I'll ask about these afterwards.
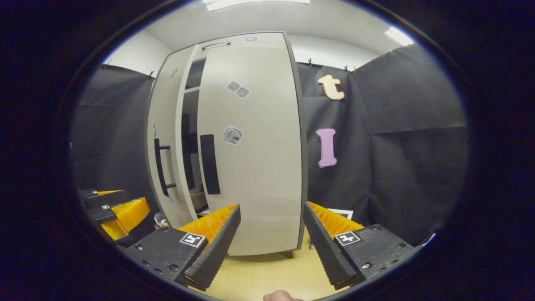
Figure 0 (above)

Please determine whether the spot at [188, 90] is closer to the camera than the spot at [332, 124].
Yep
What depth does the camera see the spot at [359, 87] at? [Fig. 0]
30.0 in from the camera.
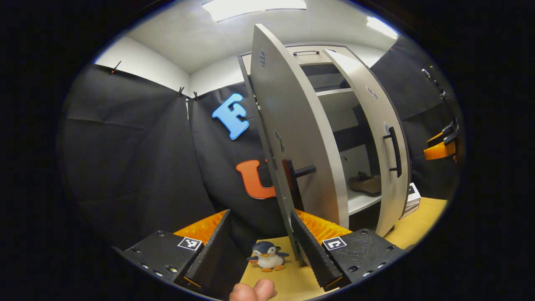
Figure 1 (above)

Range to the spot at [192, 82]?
About 49.2 in from the camera.
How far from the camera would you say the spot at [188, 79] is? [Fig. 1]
About 49.7 in from the camera.
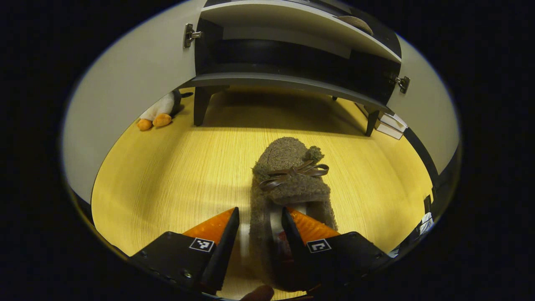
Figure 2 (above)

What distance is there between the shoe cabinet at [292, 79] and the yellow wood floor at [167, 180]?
Just about 11.6 in.
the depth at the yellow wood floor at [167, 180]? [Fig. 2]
6.7 in or so.
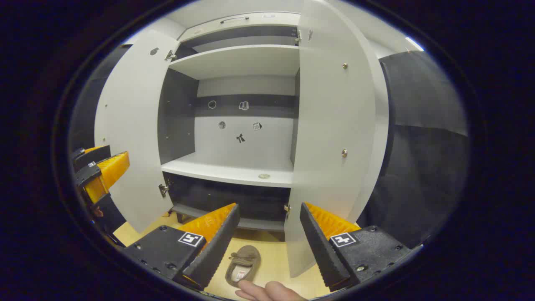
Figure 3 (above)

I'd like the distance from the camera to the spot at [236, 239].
Around 16.5 in.
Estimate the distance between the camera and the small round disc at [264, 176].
Roughly 14.5 in.
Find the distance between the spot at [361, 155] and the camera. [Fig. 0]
I'd say 33.1 in.
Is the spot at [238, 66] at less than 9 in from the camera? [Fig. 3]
Nope
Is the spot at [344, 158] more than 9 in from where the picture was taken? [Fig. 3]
Nope
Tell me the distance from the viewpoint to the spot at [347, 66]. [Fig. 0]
About 30.0 in from the camera.
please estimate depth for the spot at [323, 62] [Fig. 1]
That's 15.6 in.
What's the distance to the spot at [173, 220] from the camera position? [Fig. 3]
It's about 17.5 in away.
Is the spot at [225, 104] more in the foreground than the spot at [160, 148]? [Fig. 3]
Nope
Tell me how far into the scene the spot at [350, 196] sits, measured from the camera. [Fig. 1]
16.9 in or so.
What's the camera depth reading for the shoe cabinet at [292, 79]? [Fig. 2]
About 8.2 in.
